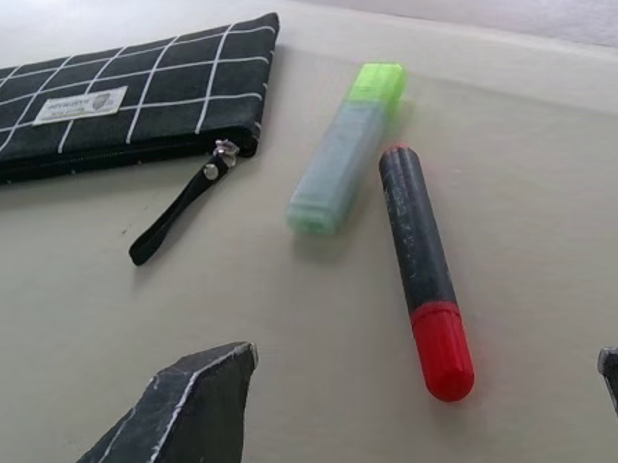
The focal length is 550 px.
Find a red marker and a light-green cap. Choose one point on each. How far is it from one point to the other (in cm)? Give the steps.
Red marker: pixel (447, 369), depth ~ 15.7 cm
Light-green cap: pixel (380, 80), depth ~ 26.0 cm
Offset in the image plane ~ 12.7 cm
Depth offset = 26.0 - 15.7 = 10.3 cm
Straight-line distance = sqrt(offset in the image plane**2 + depth offset**2) = sqrt(12.7**2 + 10.3**2) = 16.4 cm
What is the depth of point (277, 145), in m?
0.262
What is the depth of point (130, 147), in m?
0.268
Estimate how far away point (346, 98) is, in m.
0.257
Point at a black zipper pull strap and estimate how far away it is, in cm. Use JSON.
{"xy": [223, 159], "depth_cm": 25.5}
